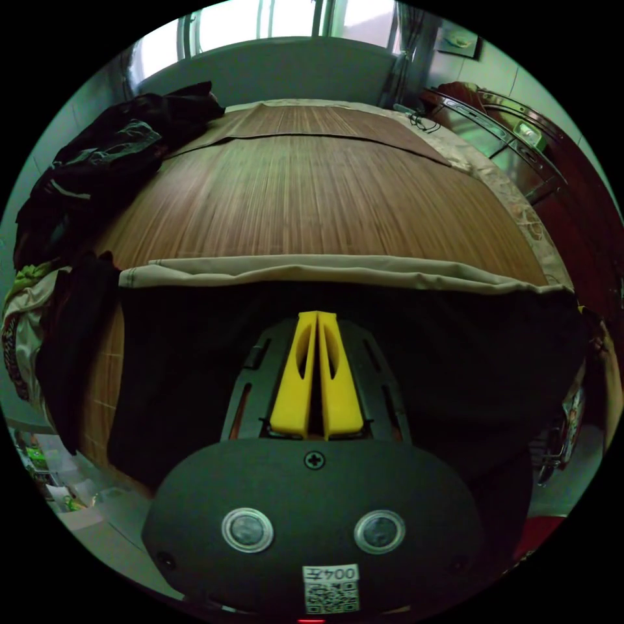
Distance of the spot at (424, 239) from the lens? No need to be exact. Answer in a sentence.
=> Looking through the camera, the spot at (424, 239) is about 30cm away.
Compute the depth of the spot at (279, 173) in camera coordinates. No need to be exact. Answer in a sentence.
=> The spot at (279, 173) is at a depth of 34cm.
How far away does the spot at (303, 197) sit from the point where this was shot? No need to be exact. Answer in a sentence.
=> The range from the camera to the spot at (303, 197) is 32cm.
